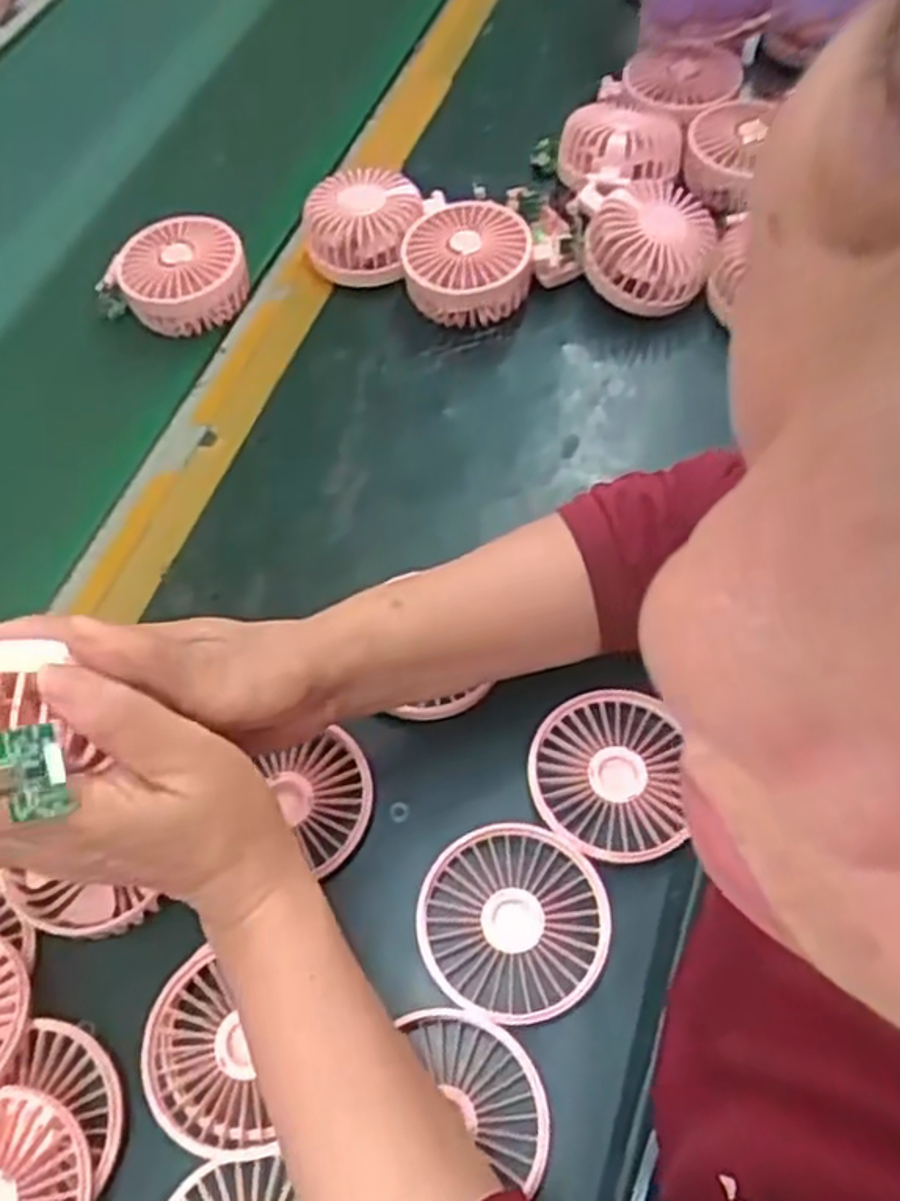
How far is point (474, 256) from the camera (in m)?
0.61
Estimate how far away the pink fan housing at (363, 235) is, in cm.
65.8
